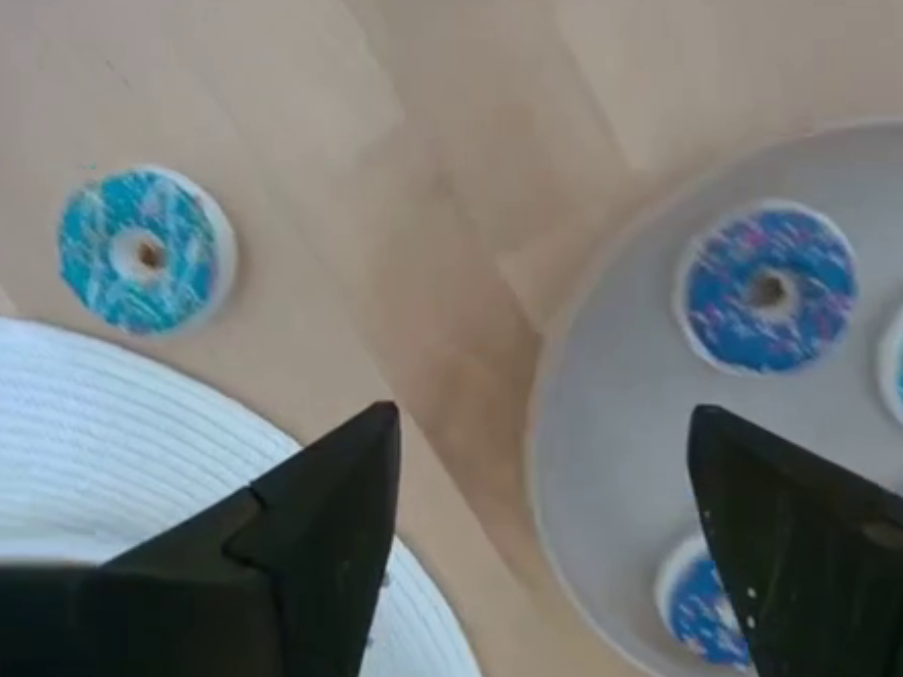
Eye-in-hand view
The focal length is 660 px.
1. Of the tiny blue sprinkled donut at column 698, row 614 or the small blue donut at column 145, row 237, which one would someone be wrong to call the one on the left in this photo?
the tiny blue sprinkled donut
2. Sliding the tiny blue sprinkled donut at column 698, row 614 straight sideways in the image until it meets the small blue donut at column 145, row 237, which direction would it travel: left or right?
left
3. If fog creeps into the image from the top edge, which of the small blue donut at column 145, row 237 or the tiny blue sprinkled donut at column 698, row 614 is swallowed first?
the small blue donut
